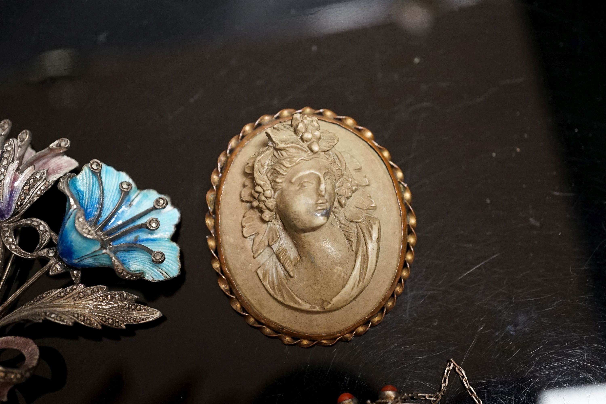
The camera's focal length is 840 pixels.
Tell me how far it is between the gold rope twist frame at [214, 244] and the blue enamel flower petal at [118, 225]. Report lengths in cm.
2.1 centimeters
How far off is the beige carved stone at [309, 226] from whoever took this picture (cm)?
16.7 centimeters
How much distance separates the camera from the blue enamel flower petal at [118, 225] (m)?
0.175 meters
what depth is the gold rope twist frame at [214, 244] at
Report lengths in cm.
18.3 centimeters
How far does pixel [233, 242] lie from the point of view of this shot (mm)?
179 millimeters
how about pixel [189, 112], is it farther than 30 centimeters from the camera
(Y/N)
N
